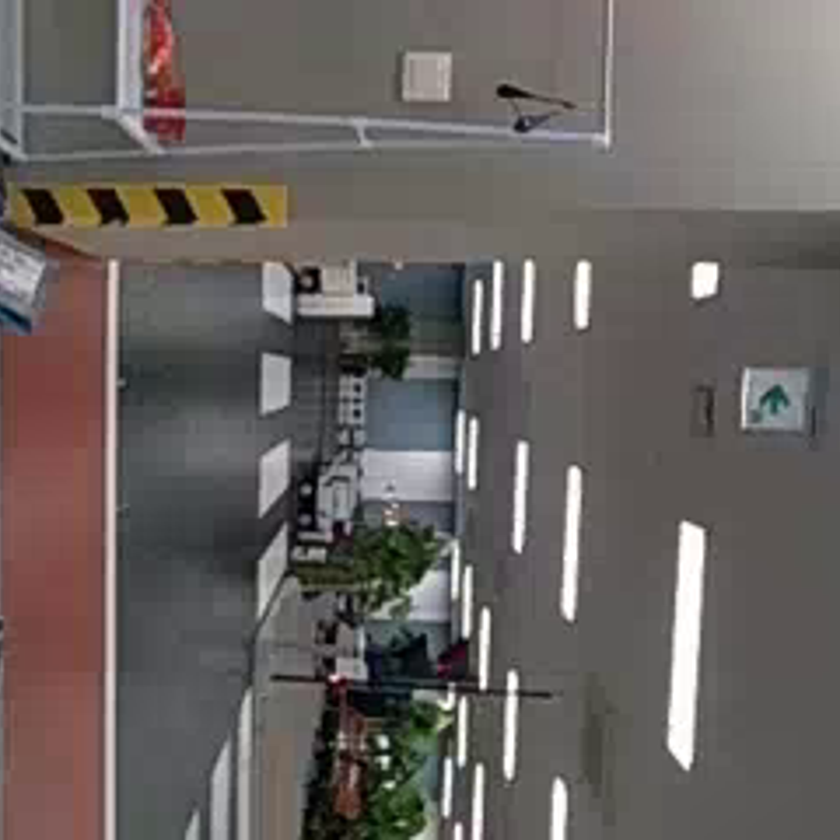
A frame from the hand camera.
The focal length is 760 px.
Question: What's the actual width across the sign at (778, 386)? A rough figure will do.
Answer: 24 centimeters.

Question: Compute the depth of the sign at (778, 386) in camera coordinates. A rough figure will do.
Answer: 279 centimeters.

